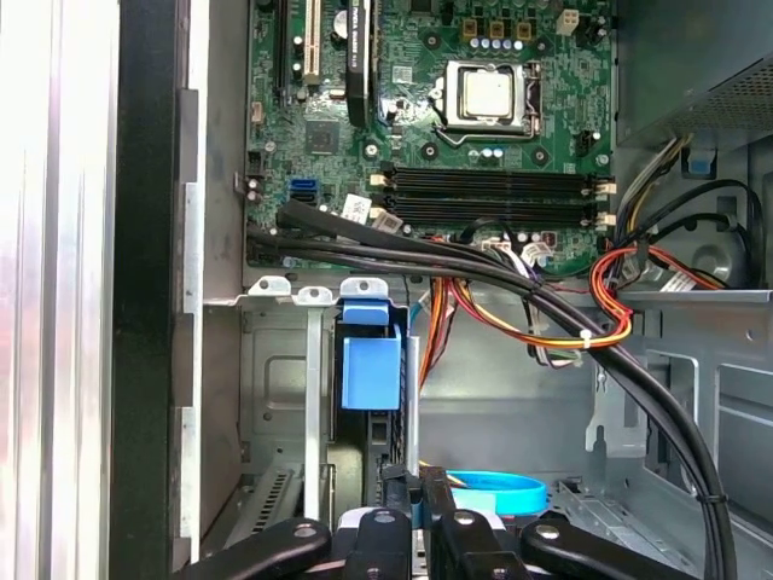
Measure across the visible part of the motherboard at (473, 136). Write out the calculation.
Real size ≈ 24.8 cm
Endpoints: (246, 136), (611, 136)
Size in pixels = 611 − 246 = 365 px
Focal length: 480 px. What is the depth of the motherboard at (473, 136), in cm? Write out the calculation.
Distance = focal length × real size / size in pixels = 480 × 24.8 / 365 = 32.6 cm
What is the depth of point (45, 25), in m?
0.322
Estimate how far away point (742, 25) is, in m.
0.225
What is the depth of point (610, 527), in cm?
26.8
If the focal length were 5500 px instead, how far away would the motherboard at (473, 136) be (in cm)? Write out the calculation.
Distance = focal length × real size / size in pixels = 5500 × 24.8 / 365 = 373.7 cm
